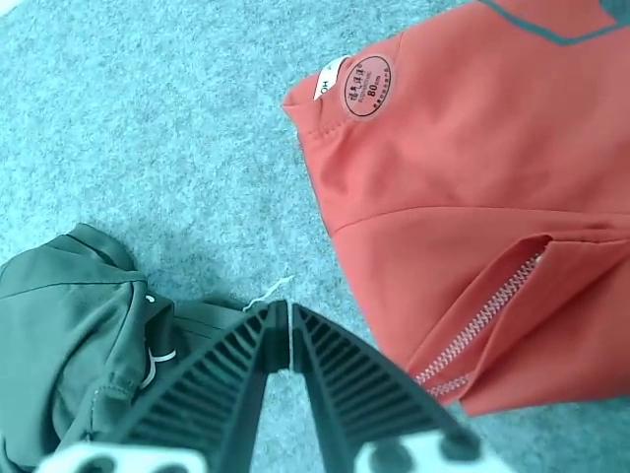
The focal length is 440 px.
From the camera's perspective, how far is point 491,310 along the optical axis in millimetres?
165

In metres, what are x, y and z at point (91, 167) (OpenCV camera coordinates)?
(-0.164, -0.052, 0.330)

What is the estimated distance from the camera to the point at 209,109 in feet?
0.979

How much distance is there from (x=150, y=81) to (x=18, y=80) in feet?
0.505

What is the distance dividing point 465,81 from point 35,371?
241 millimetres

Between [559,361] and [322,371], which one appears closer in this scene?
[322,371]

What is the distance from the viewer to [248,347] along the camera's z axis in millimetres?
110

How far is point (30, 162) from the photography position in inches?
14.09

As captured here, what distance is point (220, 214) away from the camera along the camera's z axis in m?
0.276

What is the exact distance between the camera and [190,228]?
0.283m

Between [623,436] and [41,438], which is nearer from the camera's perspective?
[623,436]

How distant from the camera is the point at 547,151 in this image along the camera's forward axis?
0.199 metres

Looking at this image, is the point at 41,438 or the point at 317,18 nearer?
the point at 41,438

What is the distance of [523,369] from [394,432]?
0.109 metres

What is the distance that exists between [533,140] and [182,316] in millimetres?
198

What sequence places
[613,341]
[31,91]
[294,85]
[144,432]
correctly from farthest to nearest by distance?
[31,91]
[294,85]
[613,341]
[144,432]

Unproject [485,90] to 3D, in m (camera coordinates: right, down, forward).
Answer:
(0.082, -0.070, 0.211)

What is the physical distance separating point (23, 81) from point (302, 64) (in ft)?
0.879

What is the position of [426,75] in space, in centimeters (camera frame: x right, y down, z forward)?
(5.6, -8.0, 21.9)

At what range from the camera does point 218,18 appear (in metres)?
0.313

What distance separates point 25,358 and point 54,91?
0.251 metres

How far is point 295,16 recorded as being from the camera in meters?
0.288

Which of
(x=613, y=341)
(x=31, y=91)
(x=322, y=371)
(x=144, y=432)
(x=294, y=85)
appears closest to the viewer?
(x=144, y=432)
